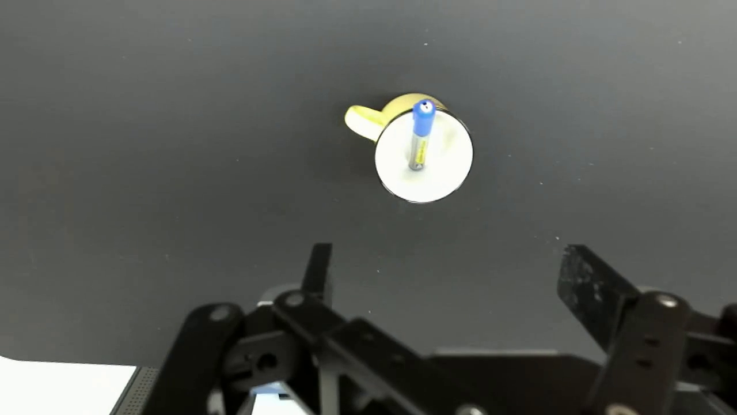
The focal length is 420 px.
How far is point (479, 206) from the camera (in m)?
0.521
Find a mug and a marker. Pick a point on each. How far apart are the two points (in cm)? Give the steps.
Mug: at (449, 156), depth ≈ 40.3 cm
Marker: at (422, 136), depth ≈ 38.9 cm
Difference in the image plane ≈ 3.3 cm
Depth difference = 40.3 - 38.9 = 1.4 cm
Total distance = √(difference in the image plane² + depth difference²) = √(3.3² + 1.4²) = 3.6 cm
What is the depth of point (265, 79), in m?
0.444
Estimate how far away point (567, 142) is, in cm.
48.7
